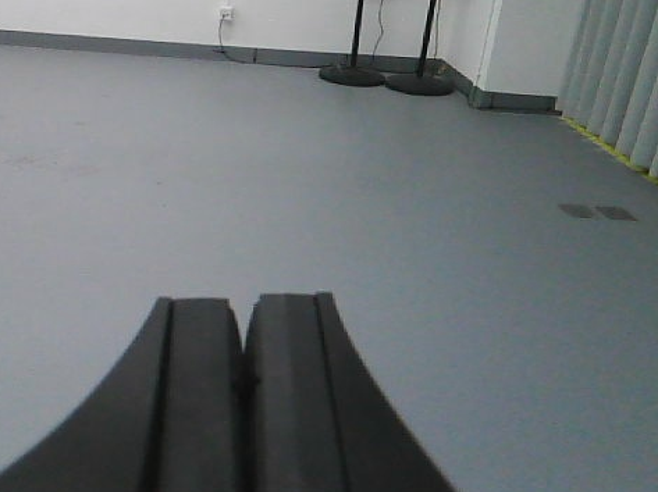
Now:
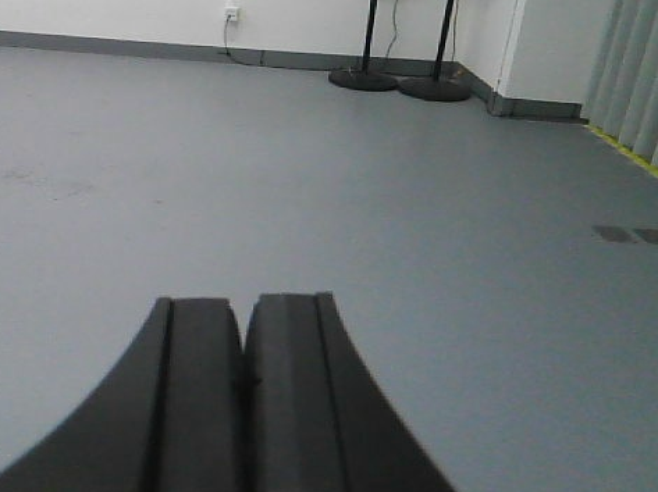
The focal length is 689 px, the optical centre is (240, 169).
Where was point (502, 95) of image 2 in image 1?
[482, 89]
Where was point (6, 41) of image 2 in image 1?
[10, 40]
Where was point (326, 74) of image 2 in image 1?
[316, 71]
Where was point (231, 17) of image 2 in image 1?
[225, 16]
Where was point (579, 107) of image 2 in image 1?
[554, 100]
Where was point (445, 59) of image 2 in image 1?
[429, 56]
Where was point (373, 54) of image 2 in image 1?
[361, 52]
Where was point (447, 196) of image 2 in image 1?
[425, 179]
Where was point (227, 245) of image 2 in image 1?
[222, 220]
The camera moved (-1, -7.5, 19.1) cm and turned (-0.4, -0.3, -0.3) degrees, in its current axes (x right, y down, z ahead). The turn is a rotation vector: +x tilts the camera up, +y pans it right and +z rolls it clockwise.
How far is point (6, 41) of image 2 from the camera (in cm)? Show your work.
Same point in image 1: (10, 40)
Lens distortion: small
Corrected for the turn = (10, 40) rotated by (0.4, 0.3, 0.3) degrees = (14, 34)
Parallax in x = 14 − 6 = 8 px, too small to triangulate
Estimated depth ≈ 400.7 cm
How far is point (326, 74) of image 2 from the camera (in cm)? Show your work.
Same point in image 1: (316, 71)
Lens distortion: small
Corrected for the turn = (316, 71) rotated by (0.4, 0.3, 0.3) degrees = (320, 66)
Parallax in y = 66 − 74 = -8 px, too small to triangulate
Estimated depth ≈ 397.6 cm
